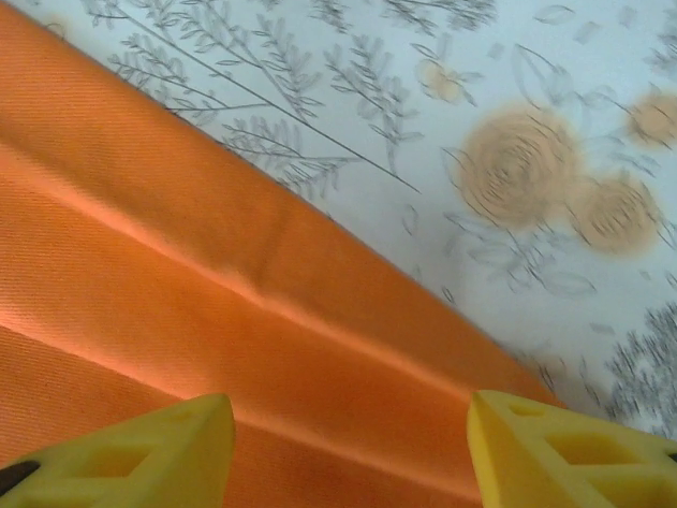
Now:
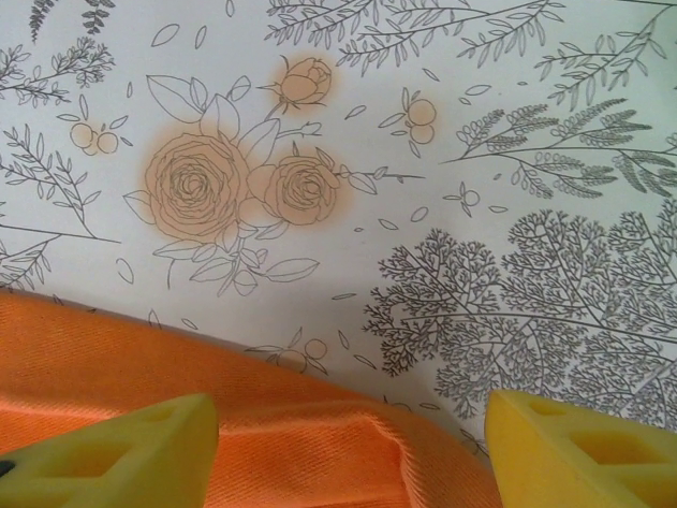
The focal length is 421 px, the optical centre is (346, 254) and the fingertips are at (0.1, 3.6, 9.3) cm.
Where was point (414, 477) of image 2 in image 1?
out of view
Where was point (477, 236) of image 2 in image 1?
out of view
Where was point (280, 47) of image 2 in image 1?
[653, 75]
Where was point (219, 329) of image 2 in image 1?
[473, 310]
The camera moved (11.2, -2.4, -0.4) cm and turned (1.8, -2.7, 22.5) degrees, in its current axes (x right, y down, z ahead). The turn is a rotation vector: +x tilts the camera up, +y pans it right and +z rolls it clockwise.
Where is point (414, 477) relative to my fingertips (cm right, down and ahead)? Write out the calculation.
In image 1: out of view, so can't triangulate
Depth ~ 12.6 cm
Right of the camera = (x - centre x) * depth / focal length = (414 - 346) * 12.6 / 421 = 2.0 cm
Down from the camera = (y - centre y) * depth / focal length = (477 - 254) * 12.6 / 421 = 6.7 cm
From the fingertips = (right, down, depth) - fingertips = (2.0, 6.7, 12.6) - (0.1, 3.6, 9.3) = (1.9, 3.1, 3.3) cm
Would closing now pinch that exact spot? no
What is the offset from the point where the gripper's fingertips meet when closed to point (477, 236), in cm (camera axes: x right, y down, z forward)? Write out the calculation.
In image 1: out of view, so can't triangulate
Depth ~ 15.7 cm
Right of the camera = (x - centre x) * depth / focal length = (477 - 346) * 15.7 / 421 = 4.9 cm
Down from the camera = (y - centre y) * depth / focal length = (236 - 254) * 15.7 / 421 = -0.7 cm
From the fingertips = (right, down, depth) - fingertips = (4.9, -0.7, 15.7) - (0.1, 3.6, 9.3) = (4.8, -4.3, 6.4) cm
Would closing now pinch that exact spot? no
